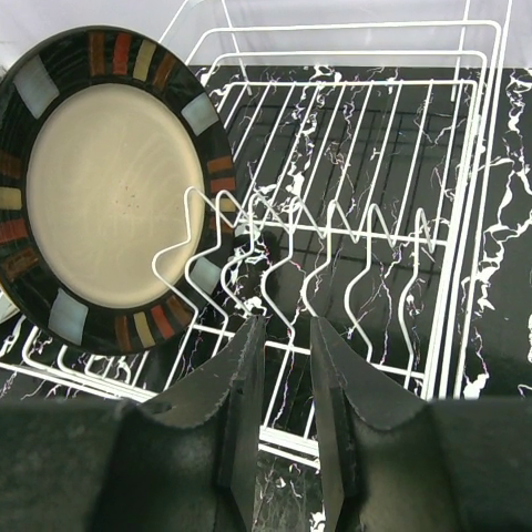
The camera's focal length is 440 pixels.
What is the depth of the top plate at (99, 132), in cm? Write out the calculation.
Actual size ~ 20.5 cm
Opposite edges: (49, 332), (147, 38)
Apparent size = sqrt((147 - 49)**2 + (332 - 38)**2) = 310 px
Distance = focal length * actual size / apparent size = 440 * 20.5 / 310 = 29.1 cm
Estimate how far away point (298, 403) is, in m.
0.34
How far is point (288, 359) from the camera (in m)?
0.36
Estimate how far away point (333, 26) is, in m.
0.46
